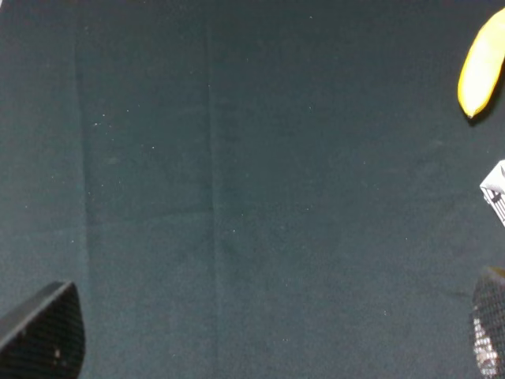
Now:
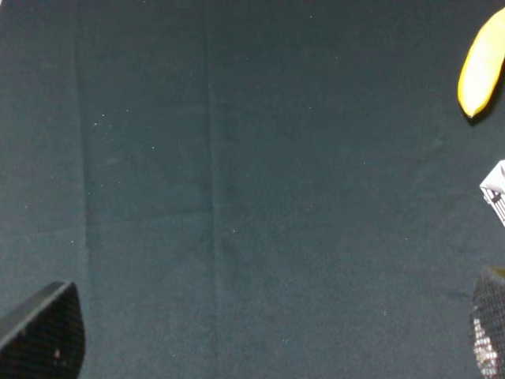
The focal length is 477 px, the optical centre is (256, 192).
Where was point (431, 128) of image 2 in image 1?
[431, 128]
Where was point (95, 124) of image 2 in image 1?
[95, 124]
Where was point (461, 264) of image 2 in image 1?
[462, 264]
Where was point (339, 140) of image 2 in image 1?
[339, 141]
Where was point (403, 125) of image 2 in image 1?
[403, 126]
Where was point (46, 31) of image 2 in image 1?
[47, 31]
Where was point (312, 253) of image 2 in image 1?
[313, 253]
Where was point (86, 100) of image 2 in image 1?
[86, 100]
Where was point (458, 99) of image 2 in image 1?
[458, 100]
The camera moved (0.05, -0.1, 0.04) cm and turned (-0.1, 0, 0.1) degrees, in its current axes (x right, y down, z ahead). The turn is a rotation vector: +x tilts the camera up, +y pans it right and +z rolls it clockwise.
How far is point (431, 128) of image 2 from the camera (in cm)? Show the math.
In image 1: (431, 128)
Lens distortion: small
With the camera's turn undone = (431, 128) rotated by (0.1, 0, -0.1) degrees = (431, 127)
Shift in y = 127 - 128 = -1 px, too small to triangulate
Depth by eye: about 43.1 cm
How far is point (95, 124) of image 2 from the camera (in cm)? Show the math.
In image 1: (95, 124)
Lens distortion: small
With the camera's turn undone = (95, 124) rotated by (0.1, 0, -0.1) degrees = (95, 123)
Shift in y = 123 - 124 = -1 px, too small to triangulate
Depth by eye: about 43.1 cm
